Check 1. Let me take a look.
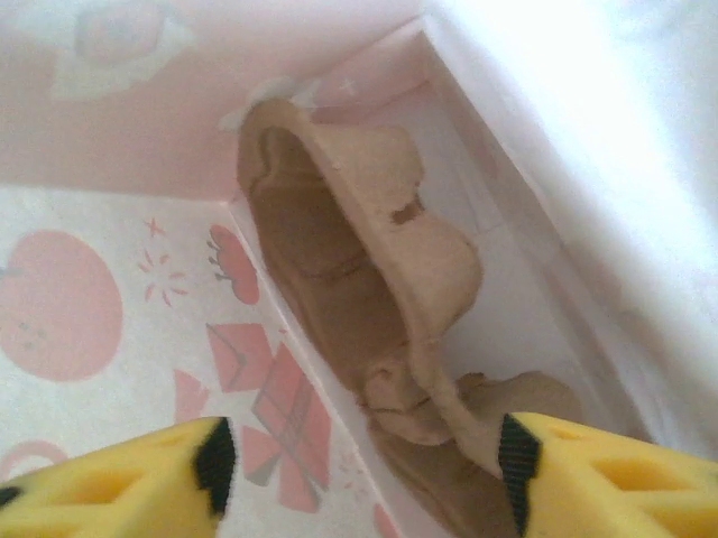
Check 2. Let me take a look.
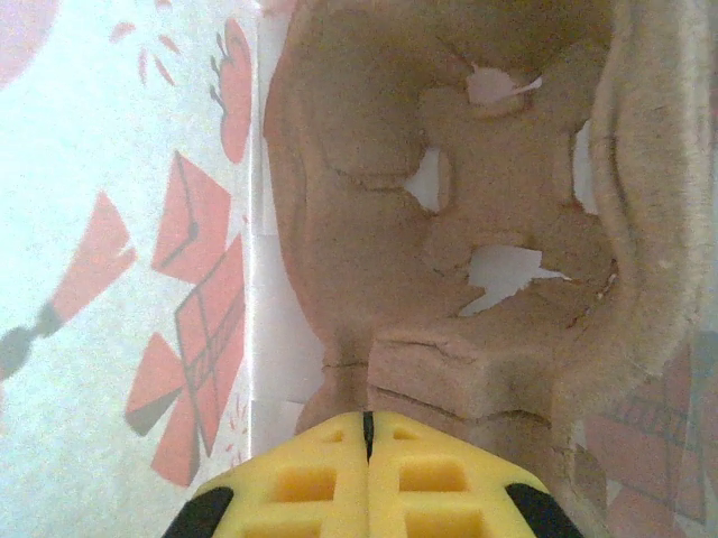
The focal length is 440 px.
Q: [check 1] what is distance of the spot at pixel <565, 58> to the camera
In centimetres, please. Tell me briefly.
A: Looks like 18.4 cm.
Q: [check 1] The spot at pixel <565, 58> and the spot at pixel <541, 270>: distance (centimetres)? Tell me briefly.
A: Roughly 9.1 cm in a straight line.
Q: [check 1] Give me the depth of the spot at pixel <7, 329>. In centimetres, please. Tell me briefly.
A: 20.7 cm, roughly.
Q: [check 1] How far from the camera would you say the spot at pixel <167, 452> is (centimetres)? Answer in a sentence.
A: The camera is 7.4 cm from the spot at pixel <167, 452>.
